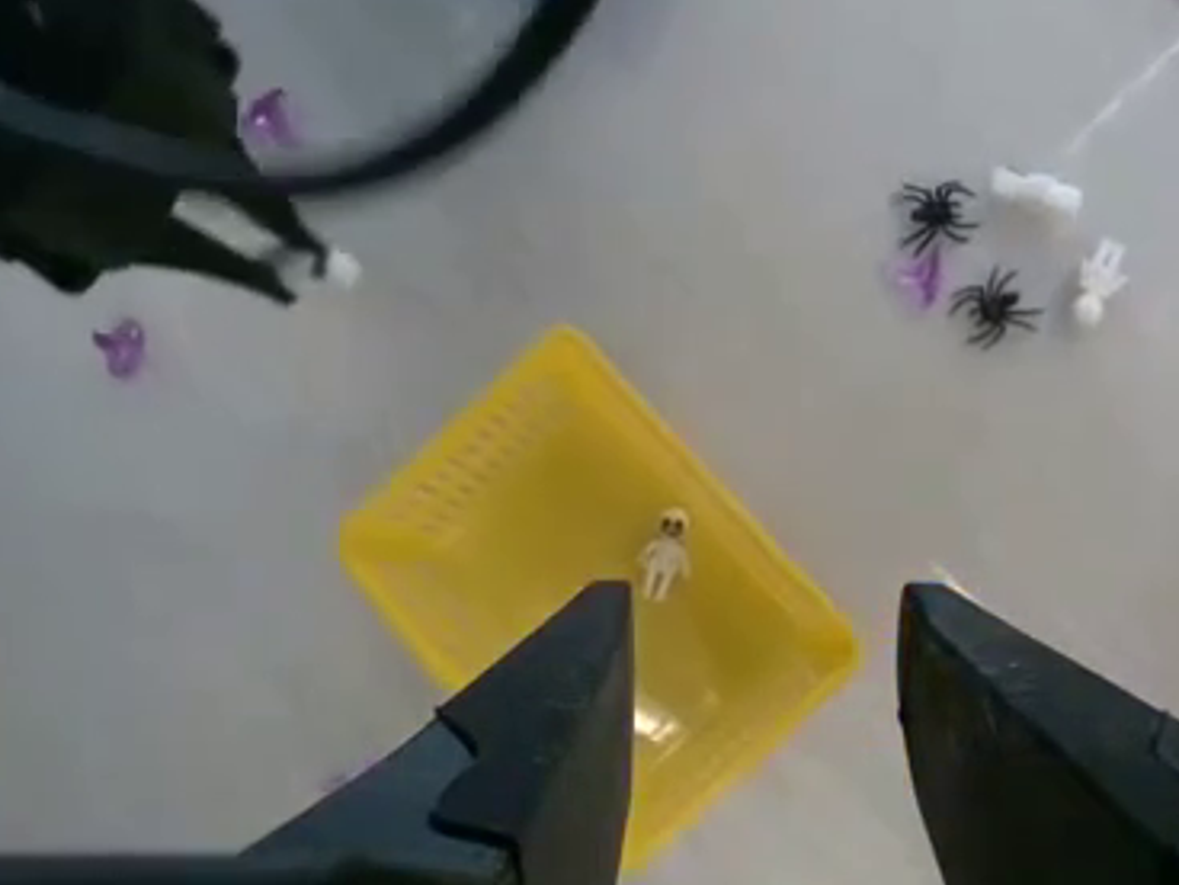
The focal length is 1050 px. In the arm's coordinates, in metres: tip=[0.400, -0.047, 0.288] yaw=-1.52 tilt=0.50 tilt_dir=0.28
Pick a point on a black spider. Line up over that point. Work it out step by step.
Black spider: at (994, 309)
Spot straight below the gripper: (814, 612)
Gap right in the image ≈ 0.071 m
Gap up in the image ≈ 0.116 m
Image right, in the arm's axes = (cos(yaw), sin(yaw)) = (cos(-1.52), sin(-1.52)) = (0.051, -0.999)
Image up, in the arm's axes = (-sin(yaw), cos(yaw)) = (0.999, 0.051)
Move = gap right × image right + gap up × image up = 0.071 × (0.051, -0.999) + 0.116 × (0.999, 0.051) = (0.120, -0.065) m
Target = tip + move = (0.400, -0.047) + (0.120, -0.065) = (0.520, -0.112) m
Length of the move = √(0.120² + (-0.065)²) = 0.136 m
Lined up already (within 0.02 m)? 0.136 ≥ 0.02, so no
